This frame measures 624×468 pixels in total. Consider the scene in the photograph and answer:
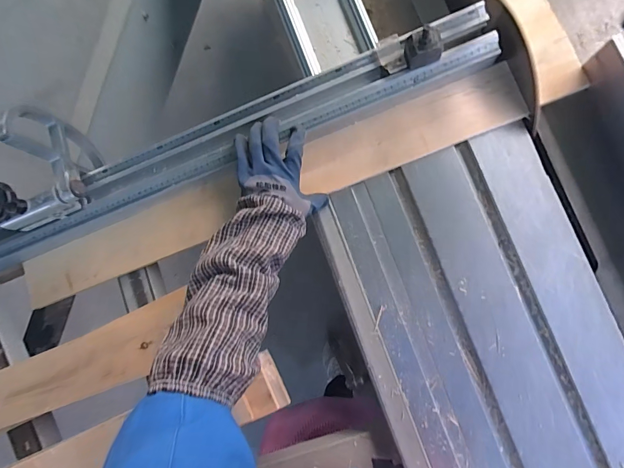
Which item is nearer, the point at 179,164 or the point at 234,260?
the point at 234,260

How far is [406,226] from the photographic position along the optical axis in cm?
55.7

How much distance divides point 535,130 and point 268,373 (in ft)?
1.791

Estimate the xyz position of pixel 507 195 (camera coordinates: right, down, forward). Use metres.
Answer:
(0.295, -0.058, 0.535)

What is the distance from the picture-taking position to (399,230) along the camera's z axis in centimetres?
55.8

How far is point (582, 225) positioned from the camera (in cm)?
51.8

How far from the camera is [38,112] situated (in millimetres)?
571

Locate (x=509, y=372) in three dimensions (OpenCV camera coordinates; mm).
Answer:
(288, 203, 519)

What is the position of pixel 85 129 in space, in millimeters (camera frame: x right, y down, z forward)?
(-580, -269, 910)

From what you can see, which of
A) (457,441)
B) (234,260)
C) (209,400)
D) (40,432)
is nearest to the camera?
(209,400)

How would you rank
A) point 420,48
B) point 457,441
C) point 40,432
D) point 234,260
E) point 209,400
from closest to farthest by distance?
1. point 209,400
2. point 234,260
3. point 420,48
4. point 457,441
5. point 40,432

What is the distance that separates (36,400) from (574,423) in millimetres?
813

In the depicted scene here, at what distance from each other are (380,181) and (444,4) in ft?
1.100

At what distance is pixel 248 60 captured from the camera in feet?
5.351

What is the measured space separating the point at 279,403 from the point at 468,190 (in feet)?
1.423

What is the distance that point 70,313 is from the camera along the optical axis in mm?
1063

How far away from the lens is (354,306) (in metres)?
0.554

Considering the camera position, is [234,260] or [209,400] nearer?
[209,400]

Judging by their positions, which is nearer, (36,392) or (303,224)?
(303,224)

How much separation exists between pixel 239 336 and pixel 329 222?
0.812ft

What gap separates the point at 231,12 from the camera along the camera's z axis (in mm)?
1503

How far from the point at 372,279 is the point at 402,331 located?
3.55 inches

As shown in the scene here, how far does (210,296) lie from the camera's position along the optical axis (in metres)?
0.399
